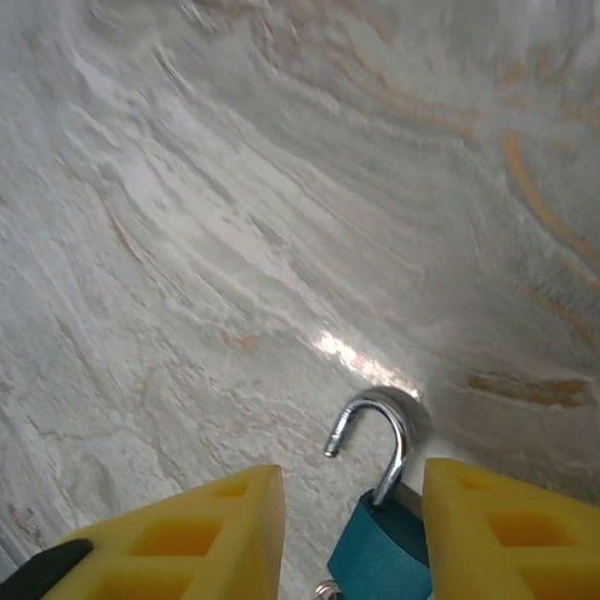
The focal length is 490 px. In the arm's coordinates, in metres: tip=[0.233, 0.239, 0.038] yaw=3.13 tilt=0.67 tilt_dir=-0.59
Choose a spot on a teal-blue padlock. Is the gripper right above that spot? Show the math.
Teal-blue padlock: pixel (384, 554)
Going straight down, the gripper lands at: (405, 447)
Offset right in the picture ~ -0.002 m
Offset up in the picture ~ -0.023 m
Picture right, in the arm's axes = (cos(yaw), sin(yaw)) = (cos(3.13), sin(3.13)) = (-1.000, 0.012)
Picture up, in the arm's axes = (-sin(yaw), cos(yaw)) = (-0.012, -1.000)
Move = offset right * picture right + offset up * picture up = -0.002 * (-1.000, 0.012) + (-0.023) * (-0.012, -1.000) = (0.002, 0.023) m
Goal = tip + move = (0.233, 0.239) + (0.002, 0.023) = (0.235, 0.262) m
Distance to move = sqrt(0.002**2 + 0.023**2) = 0.023 m
Lined up (within 0.02 m)? 0.023 >= 0.02, so no
